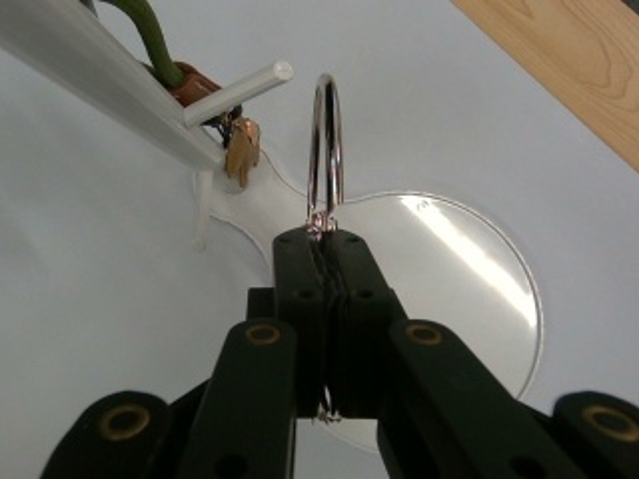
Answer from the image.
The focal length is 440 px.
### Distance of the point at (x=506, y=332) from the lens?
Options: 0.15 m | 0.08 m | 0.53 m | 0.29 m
0.29 m

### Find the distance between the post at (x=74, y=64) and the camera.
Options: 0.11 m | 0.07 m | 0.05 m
0.11 m

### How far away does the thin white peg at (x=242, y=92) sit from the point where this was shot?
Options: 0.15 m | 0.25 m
0.15 m

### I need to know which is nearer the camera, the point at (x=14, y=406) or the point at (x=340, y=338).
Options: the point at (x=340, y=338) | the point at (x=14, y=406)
the point at (x=340, y=338)

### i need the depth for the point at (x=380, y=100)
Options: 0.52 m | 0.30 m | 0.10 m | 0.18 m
0.30 m

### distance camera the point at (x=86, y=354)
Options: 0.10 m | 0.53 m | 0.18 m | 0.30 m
0.30 m

